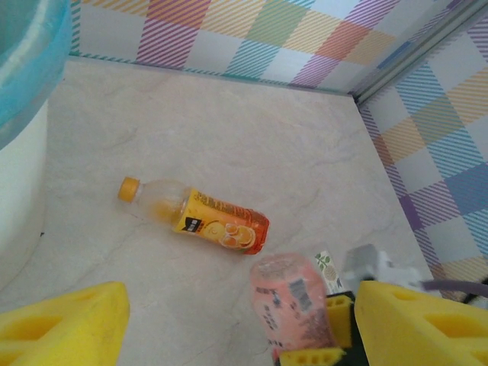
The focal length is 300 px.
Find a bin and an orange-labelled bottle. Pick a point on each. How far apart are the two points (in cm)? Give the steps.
Bin: pixel (23, 114), depth ~ 10.8 cm
Orange-labelled bottle: pixel (206, 218), depth ~ 38.2 cm
Gap in the image plane ~ 7.8 cm
Depth gap = 38.2 - 10.8 = 27.4 cm
Straight-line distance = sqrt(gap in the image plane**2 + depth gap**2) = sqrt(7.8**2 + 27.4**2) = 28.5 cm
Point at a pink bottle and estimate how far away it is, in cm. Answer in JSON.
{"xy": [293, 306], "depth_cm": 25.9}
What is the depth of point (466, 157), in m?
0.64
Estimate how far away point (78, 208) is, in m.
0.37
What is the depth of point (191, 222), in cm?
37.6
